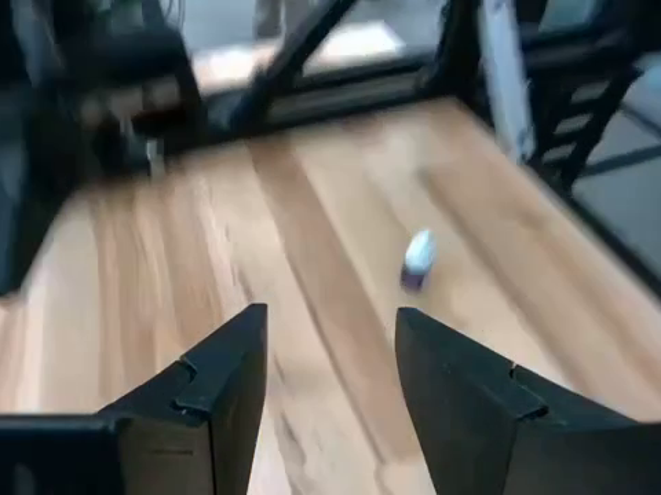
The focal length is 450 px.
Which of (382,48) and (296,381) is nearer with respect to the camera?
(296,381)

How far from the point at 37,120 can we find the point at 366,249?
229 mm

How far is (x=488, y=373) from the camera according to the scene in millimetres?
74

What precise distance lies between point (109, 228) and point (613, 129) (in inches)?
79.48

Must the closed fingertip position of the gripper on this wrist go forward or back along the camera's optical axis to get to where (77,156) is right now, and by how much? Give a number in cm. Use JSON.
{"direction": "forward", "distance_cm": 9.2}

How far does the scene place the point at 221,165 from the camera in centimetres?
39.9

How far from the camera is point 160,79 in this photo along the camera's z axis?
0.197m

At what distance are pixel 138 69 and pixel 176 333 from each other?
6.65 inches

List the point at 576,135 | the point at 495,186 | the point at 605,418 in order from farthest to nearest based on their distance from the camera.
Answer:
1. the point at 576,135
2. the point at 495,186
3. the point at 605,418

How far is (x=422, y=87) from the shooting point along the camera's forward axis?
1.500ft

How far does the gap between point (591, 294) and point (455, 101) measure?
245 millimetres

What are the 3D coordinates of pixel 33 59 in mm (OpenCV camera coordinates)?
(-130, -82, 185)

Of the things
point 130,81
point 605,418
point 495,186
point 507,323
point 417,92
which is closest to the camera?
point 605,418

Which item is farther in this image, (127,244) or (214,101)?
(214,101)

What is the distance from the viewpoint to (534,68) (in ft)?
1.617

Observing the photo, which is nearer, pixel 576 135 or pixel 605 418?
pixel 605 418

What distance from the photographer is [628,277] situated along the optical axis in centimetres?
33.0

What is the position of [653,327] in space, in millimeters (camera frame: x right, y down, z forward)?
(211, 53, 304)

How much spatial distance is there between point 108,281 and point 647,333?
14.56 inches

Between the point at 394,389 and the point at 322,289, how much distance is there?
0.277ft

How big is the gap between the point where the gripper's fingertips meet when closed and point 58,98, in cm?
16.9

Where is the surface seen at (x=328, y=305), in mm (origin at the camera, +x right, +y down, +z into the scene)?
(-2, 40, 308)

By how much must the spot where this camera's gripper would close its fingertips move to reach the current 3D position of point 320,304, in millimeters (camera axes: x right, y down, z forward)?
(-10, 19, 198)

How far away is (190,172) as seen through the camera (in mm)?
393

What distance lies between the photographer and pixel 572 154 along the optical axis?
1.948 feet

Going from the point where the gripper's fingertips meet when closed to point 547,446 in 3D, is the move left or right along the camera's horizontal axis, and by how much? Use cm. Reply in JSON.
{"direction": "right", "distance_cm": 2.4}

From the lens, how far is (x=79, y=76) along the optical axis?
0.606ft
